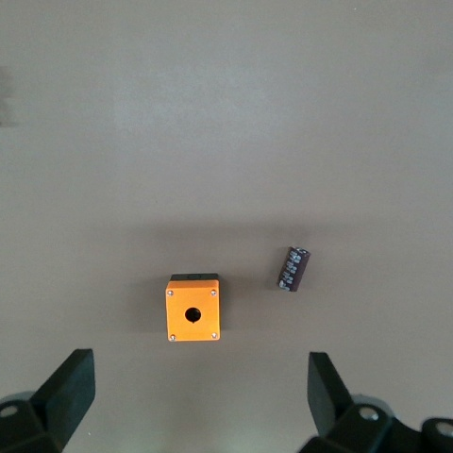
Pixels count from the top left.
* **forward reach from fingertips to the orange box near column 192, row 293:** 13 inches
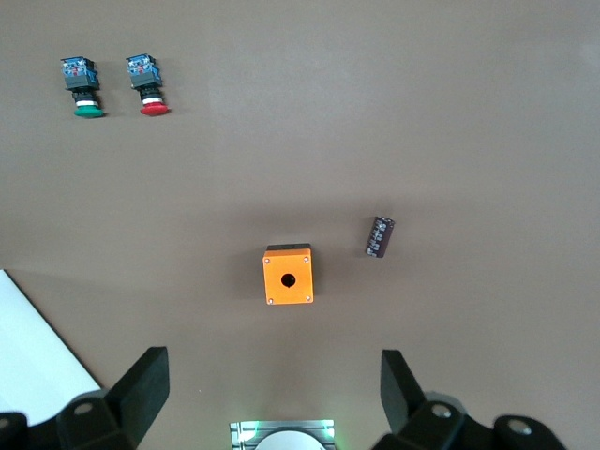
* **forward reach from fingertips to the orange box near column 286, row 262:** 15 inches
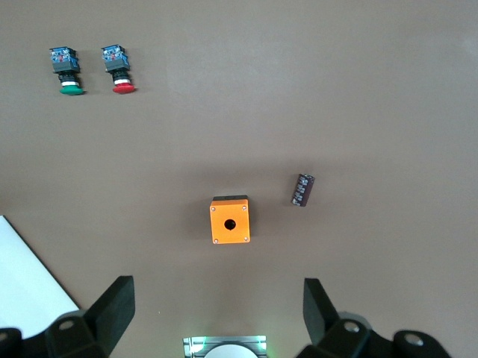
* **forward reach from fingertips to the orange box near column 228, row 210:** 15 inches
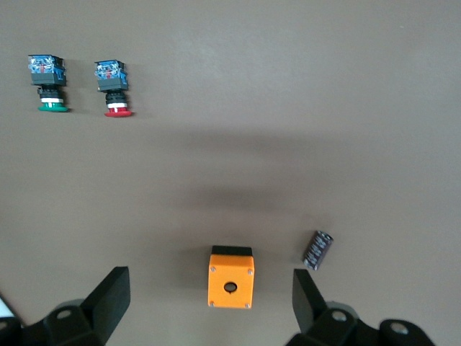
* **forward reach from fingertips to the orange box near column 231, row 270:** 10 inches
